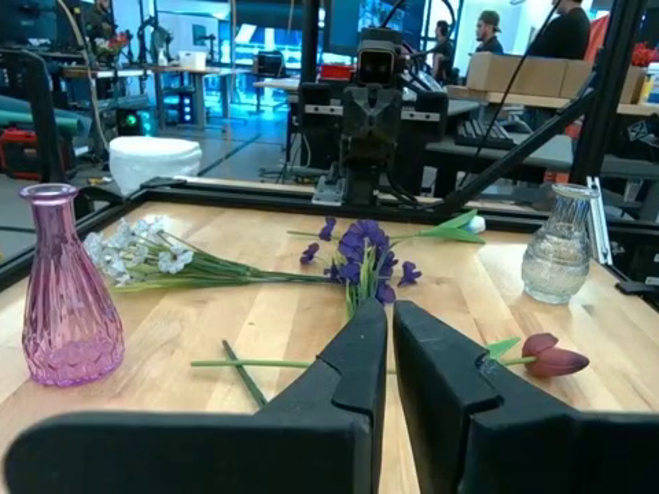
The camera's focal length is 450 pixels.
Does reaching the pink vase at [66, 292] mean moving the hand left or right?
Left

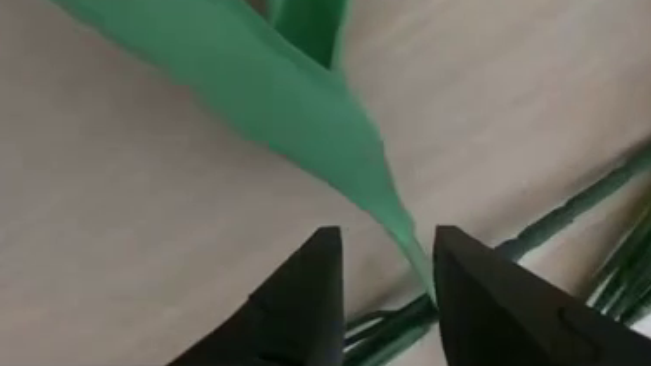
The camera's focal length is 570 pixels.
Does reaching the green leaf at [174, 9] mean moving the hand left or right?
Left

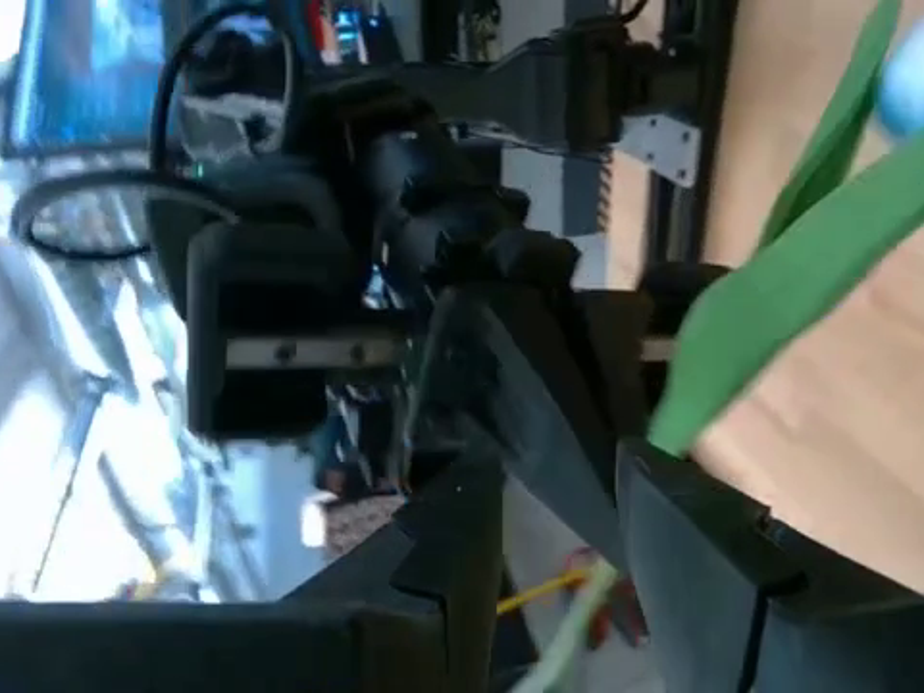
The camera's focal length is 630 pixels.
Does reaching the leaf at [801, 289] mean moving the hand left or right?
Right

